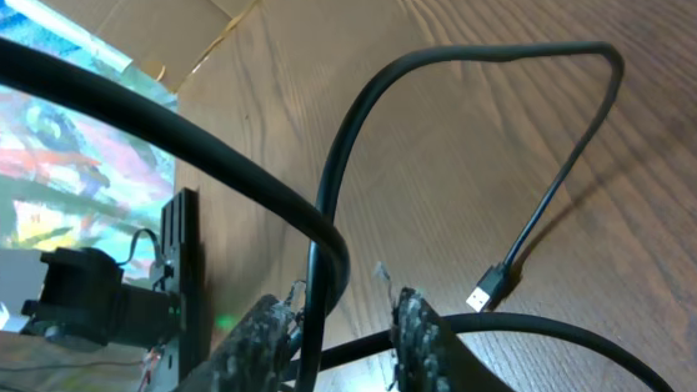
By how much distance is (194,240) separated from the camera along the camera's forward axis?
54.1cm

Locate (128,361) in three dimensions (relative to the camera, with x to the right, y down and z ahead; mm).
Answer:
(-241, 181, 432)

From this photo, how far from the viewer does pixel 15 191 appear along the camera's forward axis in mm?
951

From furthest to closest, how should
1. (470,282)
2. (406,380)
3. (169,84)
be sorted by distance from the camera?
1. (169,84)
2. (470,282)
3. (406,380)

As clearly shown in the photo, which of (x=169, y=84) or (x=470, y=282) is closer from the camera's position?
(x=470, y=282)

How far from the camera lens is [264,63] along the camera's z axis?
0.64 meters

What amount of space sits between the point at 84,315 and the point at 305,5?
1.705ft

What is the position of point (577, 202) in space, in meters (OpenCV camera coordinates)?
(0.148, 0.004, 0.268)

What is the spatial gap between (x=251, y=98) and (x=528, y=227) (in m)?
0.47

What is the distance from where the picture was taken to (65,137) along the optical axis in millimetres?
883

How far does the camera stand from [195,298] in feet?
1.57

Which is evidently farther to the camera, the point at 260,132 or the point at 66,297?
the point at 260,132

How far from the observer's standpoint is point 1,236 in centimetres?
103.2

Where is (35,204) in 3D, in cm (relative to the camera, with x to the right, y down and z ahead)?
(-80.4, 2.1, 99.2)

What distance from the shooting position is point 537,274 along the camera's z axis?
0.875 feet

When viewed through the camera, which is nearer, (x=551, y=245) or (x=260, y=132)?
(x=551, y=245)

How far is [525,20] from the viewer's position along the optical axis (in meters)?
0.35

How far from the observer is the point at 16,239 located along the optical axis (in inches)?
41.44

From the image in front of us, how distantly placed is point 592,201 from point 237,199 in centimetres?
39.8

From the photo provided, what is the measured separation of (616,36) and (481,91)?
0.10 metres

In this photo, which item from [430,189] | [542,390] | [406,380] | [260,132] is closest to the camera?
[406,380]

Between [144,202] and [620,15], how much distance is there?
1096mm

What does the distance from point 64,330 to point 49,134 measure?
71.0 cm
